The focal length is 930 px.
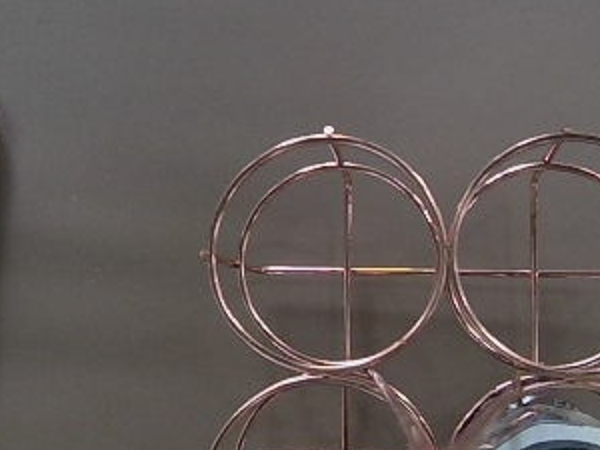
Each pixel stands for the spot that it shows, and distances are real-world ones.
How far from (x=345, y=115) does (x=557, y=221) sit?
0.118 meters

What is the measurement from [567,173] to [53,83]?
26.5 centimetres

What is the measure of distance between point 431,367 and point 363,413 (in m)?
0.039

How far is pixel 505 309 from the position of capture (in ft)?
1.471

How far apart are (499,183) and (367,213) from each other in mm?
67

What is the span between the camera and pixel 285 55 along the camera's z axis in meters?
0.479

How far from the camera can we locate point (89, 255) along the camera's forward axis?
46.7 cm

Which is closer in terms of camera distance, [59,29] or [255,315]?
[255,315]

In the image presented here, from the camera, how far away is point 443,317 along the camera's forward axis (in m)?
0.450

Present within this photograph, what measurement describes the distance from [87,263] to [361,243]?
13.7 centimetres

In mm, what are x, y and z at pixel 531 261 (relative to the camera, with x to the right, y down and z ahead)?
(113, 18, 452)

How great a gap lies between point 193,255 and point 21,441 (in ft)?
0.400

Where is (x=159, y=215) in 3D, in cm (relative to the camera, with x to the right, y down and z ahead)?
(-7.1, -0.5, 46.9)

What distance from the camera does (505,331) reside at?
446 mm

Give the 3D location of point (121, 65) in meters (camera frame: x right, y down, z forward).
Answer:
(-0.092, -0.083, 0.484)

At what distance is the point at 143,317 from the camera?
0.460 metres

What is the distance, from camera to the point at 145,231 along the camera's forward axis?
0.468 meters

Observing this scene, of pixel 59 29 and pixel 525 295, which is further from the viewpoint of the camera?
pixel 59 29

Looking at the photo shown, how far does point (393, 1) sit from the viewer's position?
48.1cm

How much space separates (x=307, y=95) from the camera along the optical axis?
1.558 ft

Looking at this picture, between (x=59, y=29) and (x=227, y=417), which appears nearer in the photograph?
(x=227, y=417)
